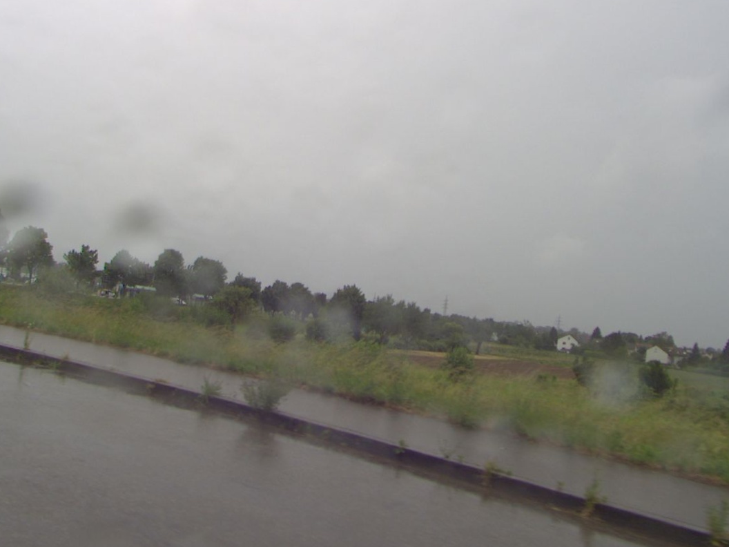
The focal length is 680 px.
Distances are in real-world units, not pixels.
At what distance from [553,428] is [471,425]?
112 cm

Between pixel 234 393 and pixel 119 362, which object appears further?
pixel 119 362

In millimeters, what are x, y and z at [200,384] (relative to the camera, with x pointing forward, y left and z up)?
(10373, 2550, -1655)

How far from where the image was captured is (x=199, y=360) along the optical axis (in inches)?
472

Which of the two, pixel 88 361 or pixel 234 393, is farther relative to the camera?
pixel 88 361

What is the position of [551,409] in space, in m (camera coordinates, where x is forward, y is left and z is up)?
(10.38, -2.74, -1.95)

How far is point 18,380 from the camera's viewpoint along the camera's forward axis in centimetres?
907

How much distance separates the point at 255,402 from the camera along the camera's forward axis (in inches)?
335

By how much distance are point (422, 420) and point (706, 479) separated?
136 inches

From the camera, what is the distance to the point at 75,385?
9.83 m

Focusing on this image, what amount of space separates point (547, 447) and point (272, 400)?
3.51 m

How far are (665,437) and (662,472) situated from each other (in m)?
1.28

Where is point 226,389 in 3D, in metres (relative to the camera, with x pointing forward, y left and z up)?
(9.10, 1.88, -1.52)

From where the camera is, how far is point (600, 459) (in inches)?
330

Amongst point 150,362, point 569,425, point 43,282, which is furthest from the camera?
point 43,282

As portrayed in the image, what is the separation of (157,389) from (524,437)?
505 cm

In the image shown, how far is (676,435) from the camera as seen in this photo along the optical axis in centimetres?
951

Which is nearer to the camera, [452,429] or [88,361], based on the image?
[452,429]

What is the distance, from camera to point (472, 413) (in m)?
9.62

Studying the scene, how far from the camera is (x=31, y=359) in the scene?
10.7 meters

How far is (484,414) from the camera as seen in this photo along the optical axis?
10.2 m

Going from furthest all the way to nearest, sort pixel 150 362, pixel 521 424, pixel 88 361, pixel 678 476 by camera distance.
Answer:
pixel 150 362
pixel 88 361
pixel 521 424
pixel 678 476

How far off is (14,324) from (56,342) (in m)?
1.73
